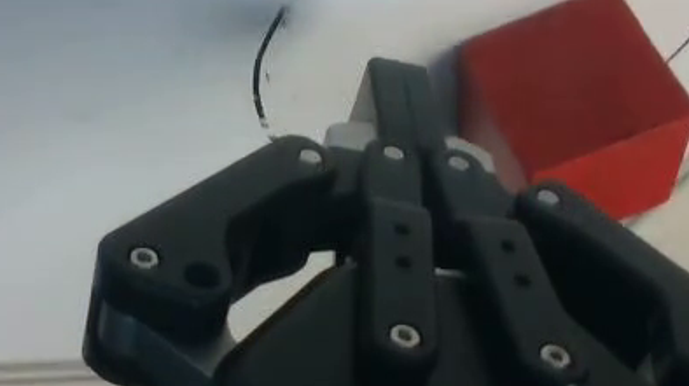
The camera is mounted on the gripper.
[INFO] grip width for the red cube seen at 574,103 (m): 0.049
[INFO] camera depth of the red cube seen at 574,103 (m): 0.290
[INFO] length estimate for the red cube seen at 574,103 (m): 0.069
